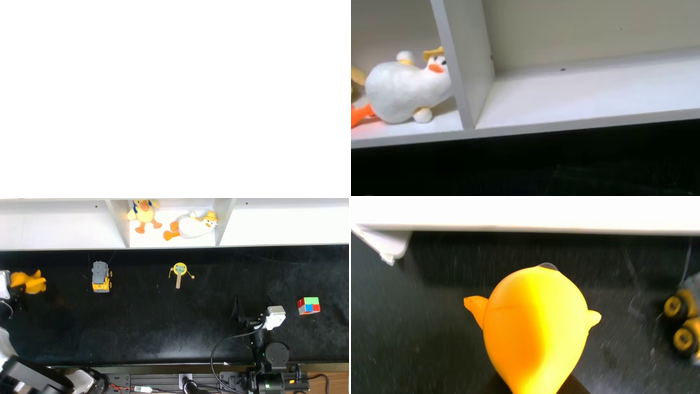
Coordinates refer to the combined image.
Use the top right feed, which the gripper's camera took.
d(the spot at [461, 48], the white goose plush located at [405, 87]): 86 millimetres
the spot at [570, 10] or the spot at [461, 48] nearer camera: the spot at [461, 48]
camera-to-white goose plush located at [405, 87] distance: 327 millimetres
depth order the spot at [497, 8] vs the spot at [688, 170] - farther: the spot at [497, 8]
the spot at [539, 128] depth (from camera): 308 millimetres
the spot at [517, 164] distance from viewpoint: 393 millimetres
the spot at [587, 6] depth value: 429 millimetres
